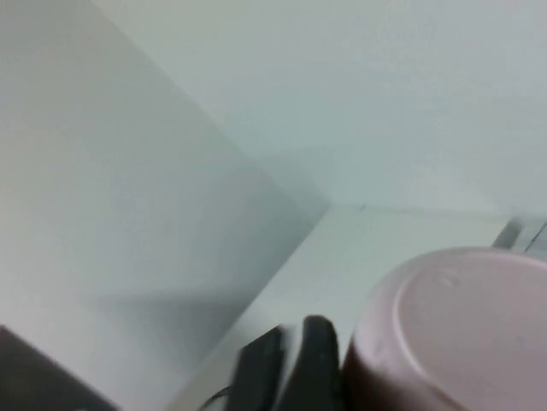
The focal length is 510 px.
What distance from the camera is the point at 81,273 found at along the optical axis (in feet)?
4.360

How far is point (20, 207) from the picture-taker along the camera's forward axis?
4.128 feet

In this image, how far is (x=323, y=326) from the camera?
0.352 feet

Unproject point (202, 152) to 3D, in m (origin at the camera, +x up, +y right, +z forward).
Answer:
(0.159, -0.173, 1.387)

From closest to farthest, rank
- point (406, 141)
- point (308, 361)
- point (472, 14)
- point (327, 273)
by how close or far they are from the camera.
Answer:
point (308, 361), point (472, 14), point (406, 141), point (327, 273)

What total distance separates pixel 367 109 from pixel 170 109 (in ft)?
2.203

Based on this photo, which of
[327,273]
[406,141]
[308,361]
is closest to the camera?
[308,361]

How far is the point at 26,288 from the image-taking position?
129.1cm

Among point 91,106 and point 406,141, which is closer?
point 406,141

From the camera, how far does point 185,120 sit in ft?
4.461

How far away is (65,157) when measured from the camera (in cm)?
127.4

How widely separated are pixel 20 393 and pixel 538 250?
896 millimetres

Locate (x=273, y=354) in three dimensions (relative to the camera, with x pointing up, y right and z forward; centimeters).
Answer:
(-28.0, 1.4, 101.2)

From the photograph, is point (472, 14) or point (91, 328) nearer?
point (472, 14)

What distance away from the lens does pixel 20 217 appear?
1.261m

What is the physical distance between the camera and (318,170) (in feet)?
3.827

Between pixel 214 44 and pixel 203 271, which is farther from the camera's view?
pixel 203 271

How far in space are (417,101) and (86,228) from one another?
3.001ft

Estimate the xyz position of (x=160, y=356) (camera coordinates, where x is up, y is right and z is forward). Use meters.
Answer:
(-0.400, -0.294, 1.435)

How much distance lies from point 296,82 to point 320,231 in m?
0.489

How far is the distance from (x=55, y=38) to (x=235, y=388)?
2.951 ft

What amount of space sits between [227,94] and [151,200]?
14.84 inches

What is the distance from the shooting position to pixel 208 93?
1230 mm
